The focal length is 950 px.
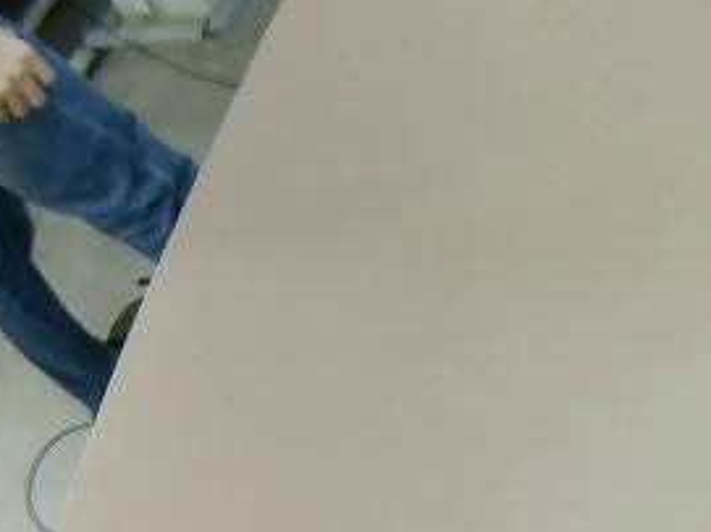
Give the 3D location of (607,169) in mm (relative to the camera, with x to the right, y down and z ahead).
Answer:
(173, -69, 645)

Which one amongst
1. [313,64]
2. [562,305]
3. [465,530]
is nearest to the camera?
[465,530]

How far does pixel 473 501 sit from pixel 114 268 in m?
1.618

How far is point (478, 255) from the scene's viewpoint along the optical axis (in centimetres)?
63.5

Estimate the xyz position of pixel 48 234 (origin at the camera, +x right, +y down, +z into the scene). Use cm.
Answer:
(-72.4, -8.2, 216.7)

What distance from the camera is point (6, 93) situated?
3.193 ft

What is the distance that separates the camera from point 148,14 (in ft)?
8.136

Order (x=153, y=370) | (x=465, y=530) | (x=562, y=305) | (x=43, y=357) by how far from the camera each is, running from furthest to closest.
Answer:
(x=43, y=357) → (x=153, y=370) → (x=562, y=305) → (x=465, y=530)

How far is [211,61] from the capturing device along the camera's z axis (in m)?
2.328

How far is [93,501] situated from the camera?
615mm

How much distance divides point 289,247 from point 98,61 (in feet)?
6.530

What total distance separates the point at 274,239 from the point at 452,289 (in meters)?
0.145

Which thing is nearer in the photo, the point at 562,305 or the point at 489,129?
the point at 562,305

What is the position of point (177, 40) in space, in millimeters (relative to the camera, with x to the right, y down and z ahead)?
(-477, -587, 2427)

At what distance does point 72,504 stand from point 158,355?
0.122 m

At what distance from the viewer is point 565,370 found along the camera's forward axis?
56.9 cm

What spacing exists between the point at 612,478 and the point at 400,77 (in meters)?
0.376

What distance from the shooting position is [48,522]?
5.708 ft

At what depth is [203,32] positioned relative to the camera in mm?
2417

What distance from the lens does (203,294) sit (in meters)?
0.685

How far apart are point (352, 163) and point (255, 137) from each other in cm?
9.5

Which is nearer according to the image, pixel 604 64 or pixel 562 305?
pixel 562 305

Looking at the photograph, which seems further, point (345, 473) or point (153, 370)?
point (153, 370)
